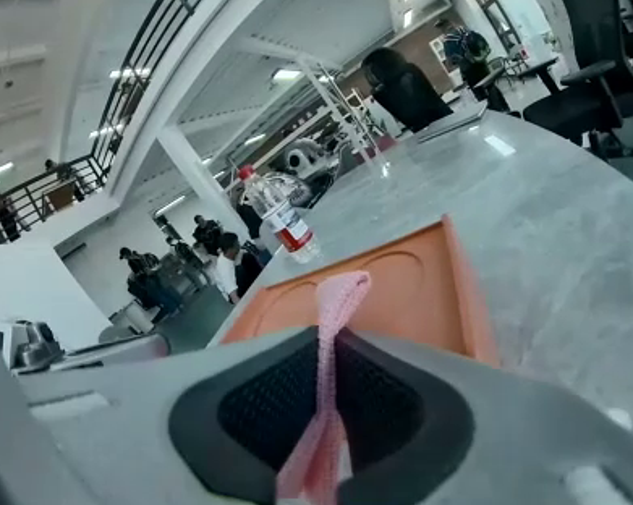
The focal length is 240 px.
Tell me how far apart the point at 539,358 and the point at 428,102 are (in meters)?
1.221

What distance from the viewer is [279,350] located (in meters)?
0.089

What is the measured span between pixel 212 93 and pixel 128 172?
1985mm

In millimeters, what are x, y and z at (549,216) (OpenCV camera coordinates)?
(236, -27, 186)

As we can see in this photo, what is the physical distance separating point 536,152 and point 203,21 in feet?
9.754

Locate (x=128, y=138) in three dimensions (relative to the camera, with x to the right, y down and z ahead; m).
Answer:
(-2.861, -1.582, 2.916)

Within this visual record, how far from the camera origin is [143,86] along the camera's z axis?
265.3cm

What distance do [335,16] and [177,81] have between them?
2703 millimetres

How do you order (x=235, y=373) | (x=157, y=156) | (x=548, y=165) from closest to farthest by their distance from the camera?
(x=235, y=373) < (x=548, y=165) < (x=157, y=156)

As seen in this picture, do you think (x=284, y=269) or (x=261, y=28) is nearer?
(x=284, y=269)

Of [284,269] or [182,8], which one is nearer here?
[284,269]

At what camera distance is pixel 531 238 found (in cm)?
18.9

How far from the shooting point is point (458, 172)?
38.3 cm

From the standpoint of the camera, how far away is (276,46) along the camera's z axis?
2791 mm

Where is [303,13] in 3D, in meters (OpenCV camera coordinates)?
(-0.229, -3.199, 2.361)

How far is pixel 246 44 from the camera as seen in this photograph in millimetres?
2302

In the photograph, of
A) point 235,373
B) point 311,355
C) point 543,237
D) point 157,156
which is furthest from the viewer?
point 157,156

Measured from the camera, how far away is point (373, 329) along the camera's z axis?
0.160 metres

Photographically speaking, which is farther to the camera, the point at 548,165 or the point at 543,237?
the point at 548,165

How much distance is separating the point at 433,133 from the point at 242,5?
2430mm

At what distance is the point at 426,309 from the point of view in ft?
0.464

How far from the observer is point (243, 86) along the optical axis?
3.562m

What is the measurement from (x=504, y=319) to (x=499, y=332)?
12mm
